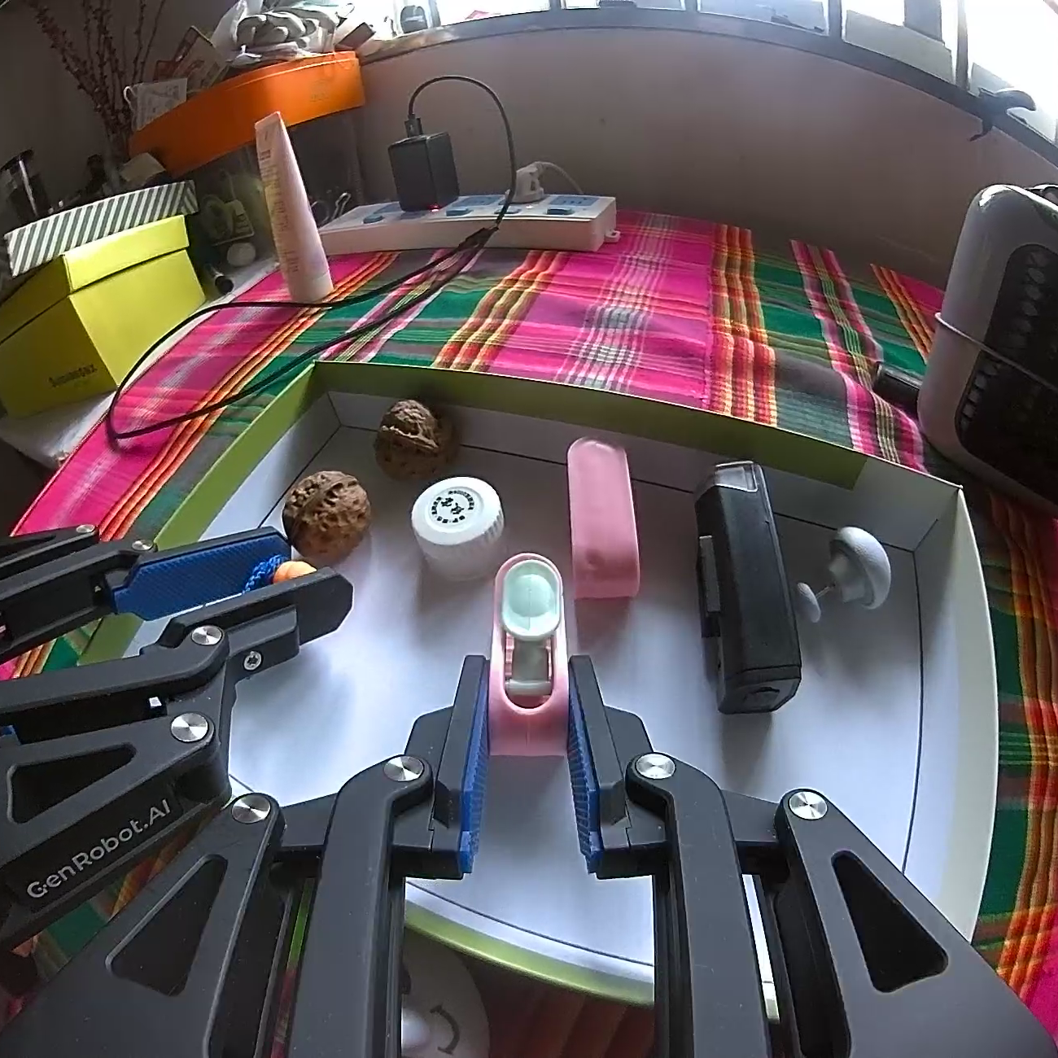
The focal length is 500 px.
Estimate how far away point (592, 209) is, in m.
0.303
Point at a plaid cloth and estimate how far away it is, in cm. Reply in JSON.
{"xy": [680, 310], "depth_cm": 24.7}
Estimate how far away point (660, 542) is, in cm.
15.4
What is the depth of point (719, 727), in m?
0.118
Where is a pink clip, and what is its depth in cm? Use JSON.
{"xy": [526, 659], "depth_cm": 11.4}
